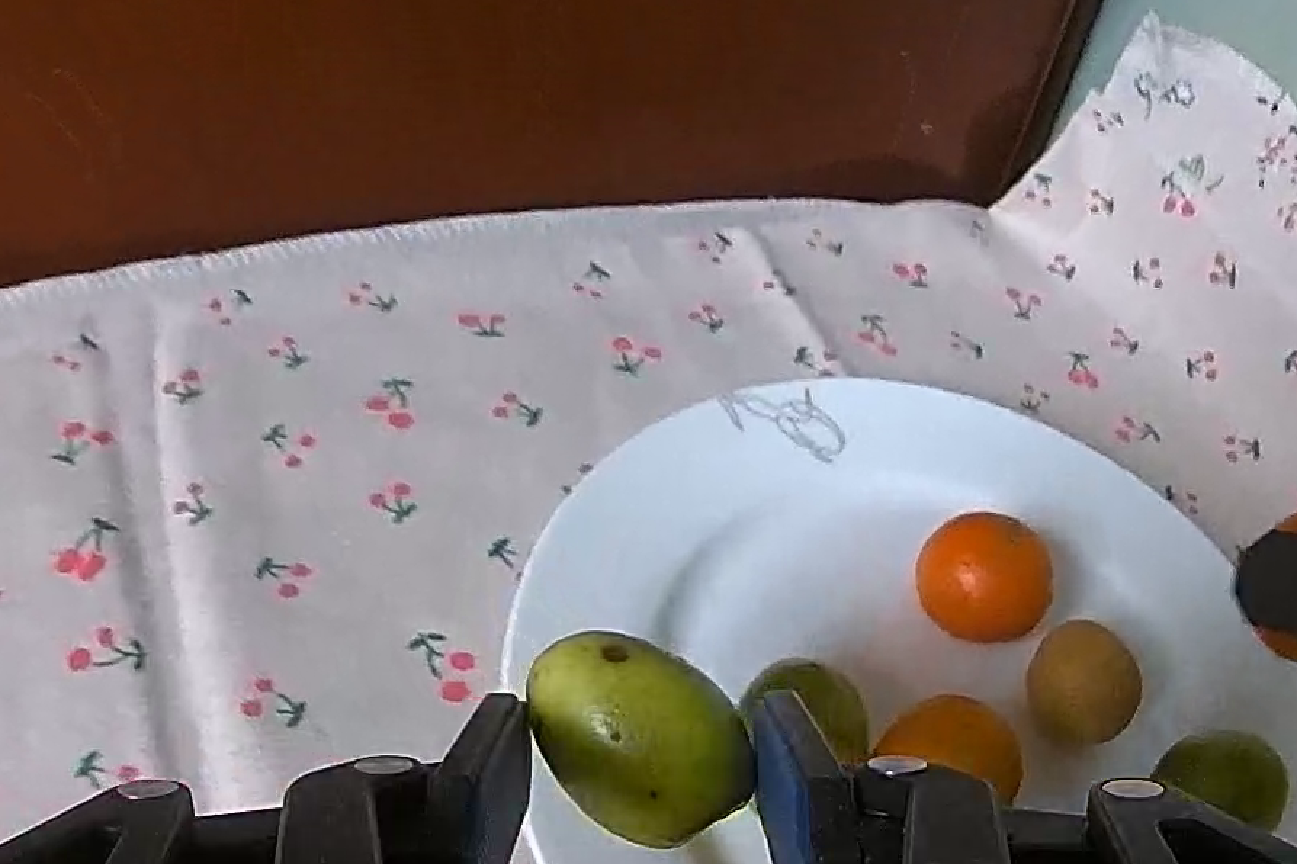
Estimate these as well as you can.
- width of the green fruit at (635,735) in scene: 2.5 cm
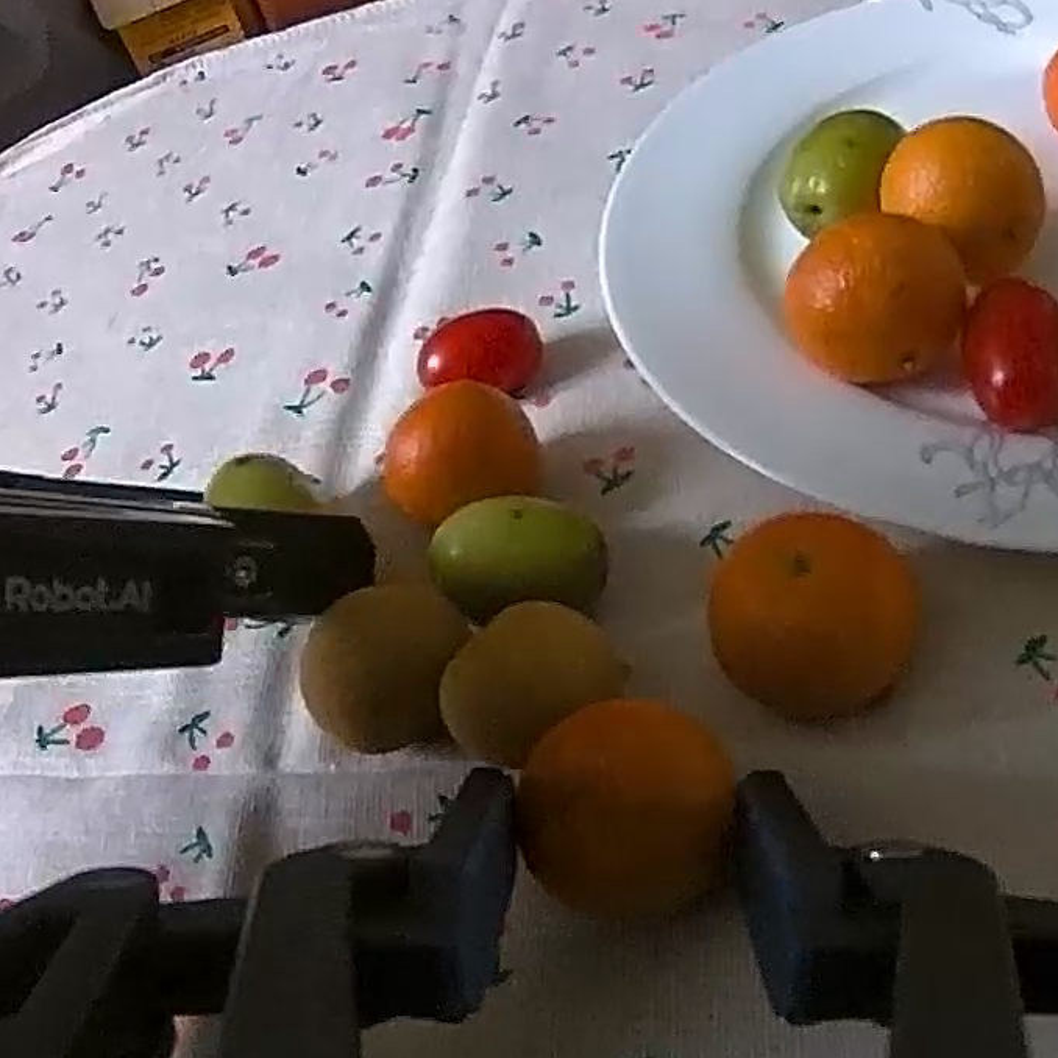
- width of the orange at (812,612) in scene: 3.2 cm
